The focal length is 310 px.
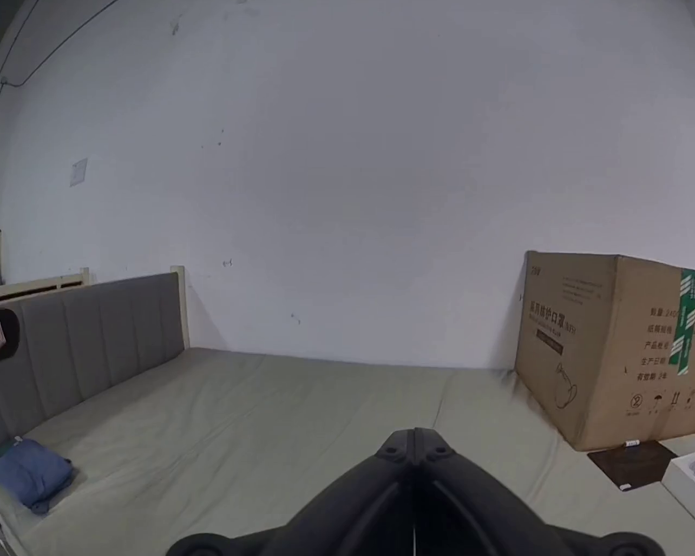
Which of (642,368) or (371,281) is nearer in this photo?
(642,368)

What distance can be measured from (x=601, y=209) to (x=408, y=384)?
108.3 cm

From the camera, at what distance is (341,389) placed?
0.968m

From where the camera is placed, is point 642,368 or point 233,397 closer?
point 642,368

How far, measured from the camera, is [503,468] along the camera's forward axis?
0.513 meters

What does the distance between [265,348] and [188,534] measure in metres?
0.971

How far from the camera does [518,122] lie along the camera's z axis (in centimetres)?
102.0

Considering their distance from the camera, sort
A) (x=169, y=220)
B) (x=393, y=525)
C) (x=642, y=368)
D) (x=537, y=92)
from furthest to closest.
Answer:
(x=169, y=220)
(x=537, y=92)
(x=642, y=368)
(x=393, y=525)

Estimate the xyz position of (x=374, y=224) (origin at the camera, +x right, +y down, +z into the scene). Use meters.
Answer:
(0.100, -0.210, 1.186)

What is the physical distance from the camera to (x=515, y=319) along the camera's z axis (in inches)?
43.29

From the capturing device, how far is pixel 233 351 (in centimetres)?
134.1

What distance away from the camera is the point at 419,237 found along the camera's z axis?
45.46 inches

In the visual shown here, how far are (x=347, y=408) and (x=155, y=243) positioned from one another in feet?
4.161

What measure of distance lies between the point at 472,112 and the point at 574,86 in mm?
519

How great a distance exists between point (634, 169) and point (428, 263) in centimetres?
106.5

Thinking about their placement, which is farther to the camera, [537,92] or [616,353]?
[537,92]

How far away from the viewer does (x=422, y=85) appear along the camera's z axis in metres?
1.094

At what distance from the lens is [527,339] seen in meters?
0.999

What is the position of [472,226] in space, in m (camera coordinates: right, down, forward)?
(0.473, -0.205, 1.108)

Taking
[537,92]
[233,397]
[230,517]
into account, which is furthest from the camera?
[537,92]

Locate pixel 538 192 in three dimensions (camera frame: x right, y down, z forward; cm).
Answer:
(73.8, -36.3, 103.1)

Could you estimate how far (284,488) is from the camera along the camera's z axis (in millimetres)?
503

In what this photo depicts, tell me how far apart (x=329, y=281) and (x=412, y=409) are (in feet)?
2.007
